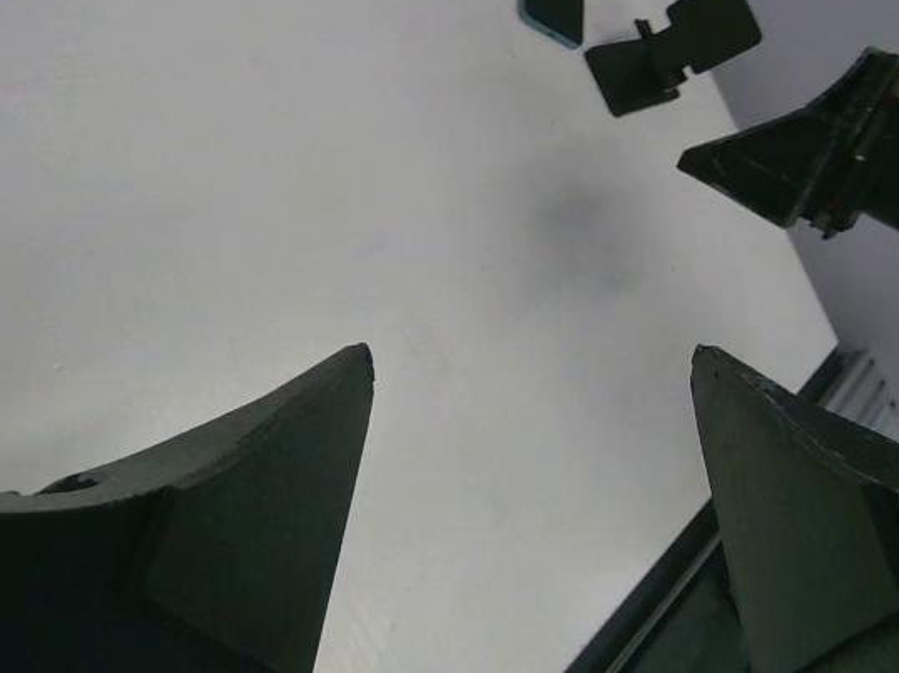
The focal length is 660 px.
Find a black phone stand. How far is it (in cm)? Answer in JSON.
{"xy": [714, 29], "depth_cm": 58.0}
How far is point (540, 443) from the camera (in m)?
0.46
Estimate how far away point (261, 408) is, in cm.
10.3
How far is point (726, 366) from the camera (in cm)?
12.4
